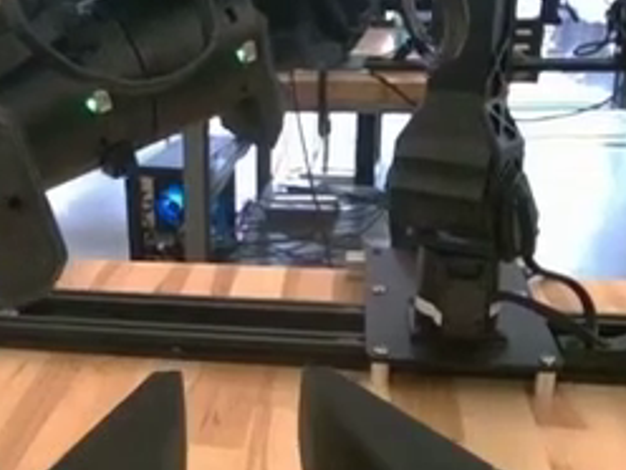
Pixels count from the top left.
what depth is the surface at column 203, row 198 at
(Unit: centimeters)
Approx. 205.5 cm
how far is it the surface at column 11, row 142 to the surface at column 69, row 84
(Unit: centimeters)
Approx. 5.9 cm
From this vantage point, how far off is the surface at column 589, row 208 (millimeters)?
Approx. 3437 mm
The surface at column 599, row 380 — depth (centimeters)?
Approx. 58.0 cm
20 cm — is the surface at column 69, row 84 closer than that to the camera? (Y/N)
N
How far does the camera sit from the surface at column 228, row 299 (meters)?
Approx. 0.656 m
